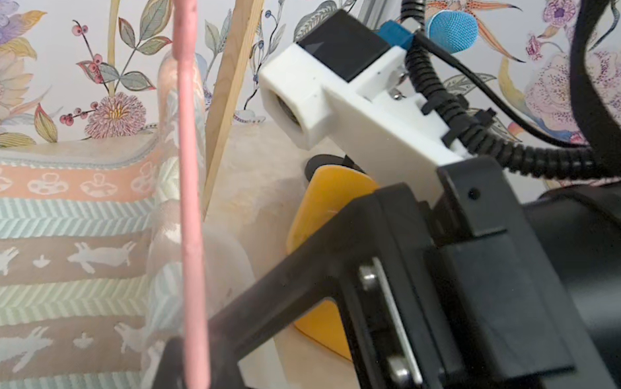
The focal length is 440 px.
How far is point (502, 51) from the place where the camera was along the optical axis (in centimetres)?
73.9

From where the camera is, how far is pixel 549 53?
70.3 centimetres

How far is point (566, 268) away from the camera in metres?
0.129

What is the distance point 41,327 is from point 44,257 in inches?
1.90

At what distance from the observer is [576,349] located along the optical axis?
11.5 cm

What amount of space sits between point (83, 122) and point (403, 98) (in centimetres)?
50.9

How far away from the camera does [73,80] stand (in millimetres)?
502

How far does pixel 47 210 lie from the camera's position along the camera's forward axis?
0.289 meters

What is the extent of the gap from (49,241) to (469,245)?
26.9cm

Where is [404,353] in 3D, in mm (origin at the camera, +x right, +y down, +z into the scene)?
(19, 32, 116)

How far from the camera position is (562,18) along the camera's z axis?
0.684m

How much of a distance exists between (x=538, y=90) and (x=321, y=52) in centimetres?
64.5

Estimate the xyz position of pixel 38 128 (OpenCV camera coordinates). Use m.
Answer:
(-0.346, -0.075, 0.504)

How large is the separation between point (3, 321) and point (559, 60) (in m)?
0.732

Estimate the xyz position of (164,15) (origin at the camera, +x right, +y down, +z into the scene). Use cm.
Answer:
(-19.4, -22.3, 54.6)

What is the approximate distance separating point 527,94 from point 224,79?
0.516m

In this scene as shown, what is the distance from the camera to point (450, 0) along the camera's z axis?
2.520ft

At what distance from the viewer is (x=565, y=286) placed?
0.127m
